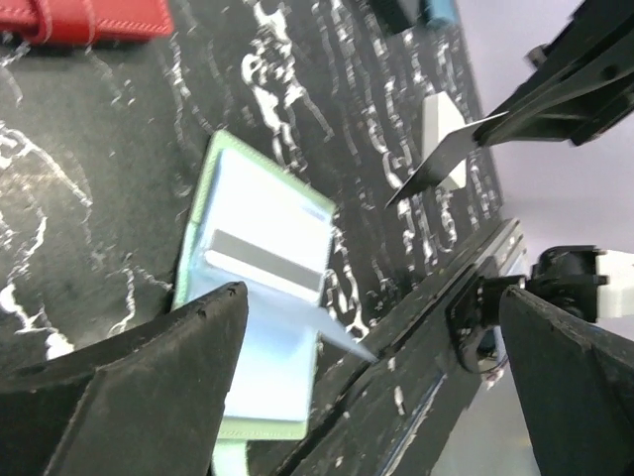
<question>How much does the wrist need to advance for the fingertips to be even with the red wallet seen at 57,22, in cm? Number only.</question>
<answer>8.6</answer>
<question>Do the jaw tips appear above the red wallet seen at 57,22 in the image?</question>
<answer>no</answer>
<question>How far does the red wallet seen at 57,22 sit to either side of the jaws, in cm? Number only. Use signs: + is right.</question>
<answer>-12.0</answer>
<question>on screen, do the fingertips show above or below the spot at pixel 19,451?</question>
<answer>above</answer>
